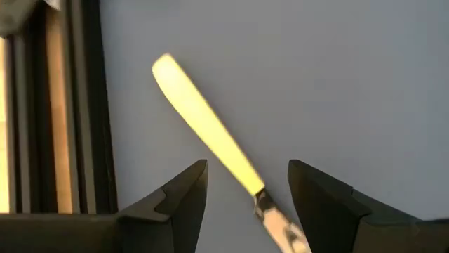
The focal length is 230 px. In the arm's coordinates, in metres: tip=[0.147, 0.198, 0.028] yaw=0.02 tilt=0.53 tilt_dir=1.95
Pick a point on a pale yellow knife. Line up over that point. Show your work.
Pale yellow knife: at (203, 123)
Where the gripper would land: (255, 167)
Error right in the image: about -0.032 m
Error up in the image: about 0.029 m
Image right, in the arm's axes = (cos(yaw), sin(yaw)) = (cos(0.02), sin(0.02)) = (1.000, 0.020)
Image up, in the arm's axes = (-sin(yaw), cos(yaw)) = (-0.020, 1.000)
Move = error right * image right + error up * image up = -0.032 * (1.000, 0.020) + 0.029 * (-0.020, 1.000) = (-0.033, 0.028) m
New position = tip + move = (0.147, 0.198) + (-0.033, 0.028) = (0.114, 0.226) m
Length of the move = sqrt((-0.033)^2 + 0.028^2) = 0.043 m
Lined up before the move (within 0.02 m)? 0.043 >= 0.02, so no
